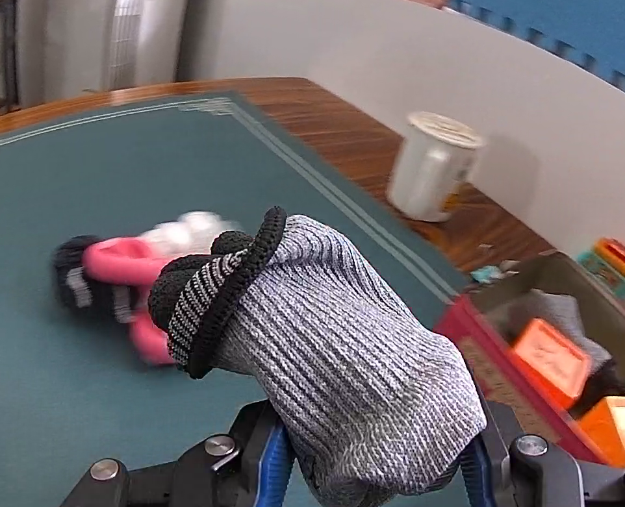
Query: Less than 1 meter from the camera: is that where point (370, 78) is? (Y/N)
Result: Y
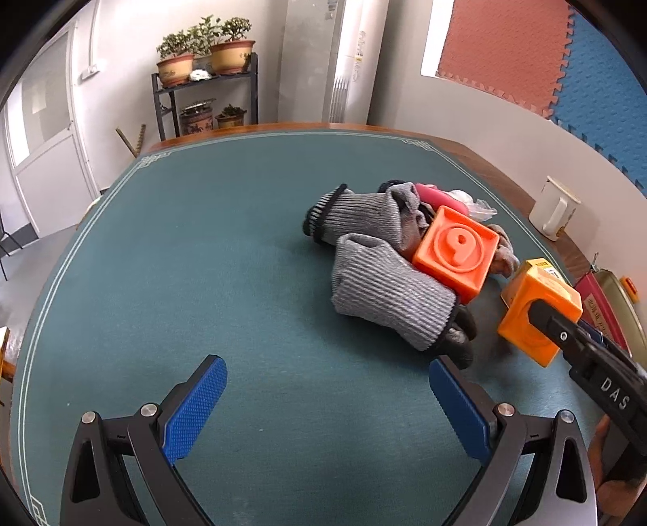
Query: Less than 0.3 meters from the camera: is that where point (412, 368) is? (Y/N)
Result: Y
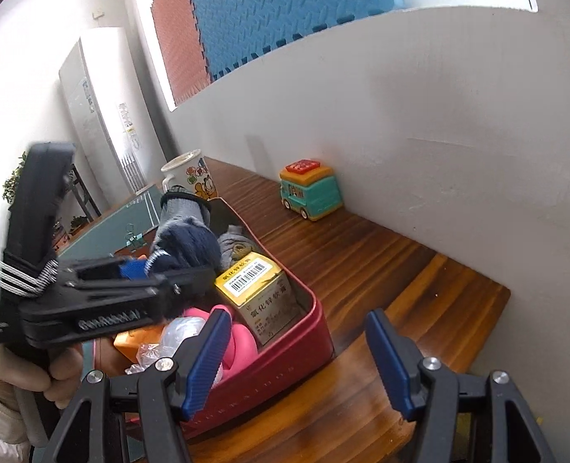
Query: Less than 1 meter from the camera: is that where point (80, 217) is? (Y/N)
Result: N
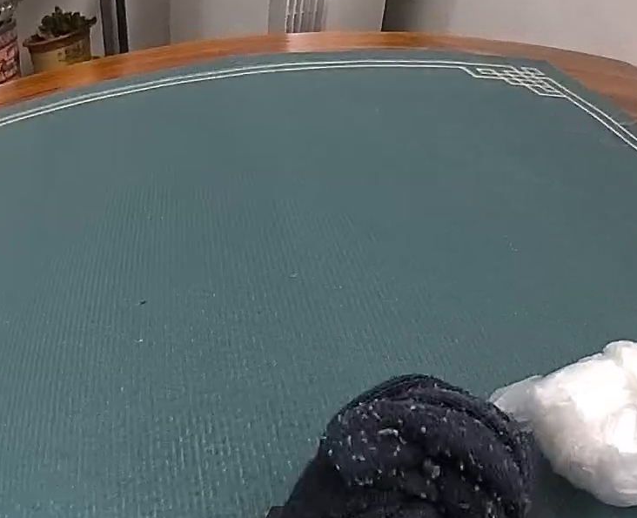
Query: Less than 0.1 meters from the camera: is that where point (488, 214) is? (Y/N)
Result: N
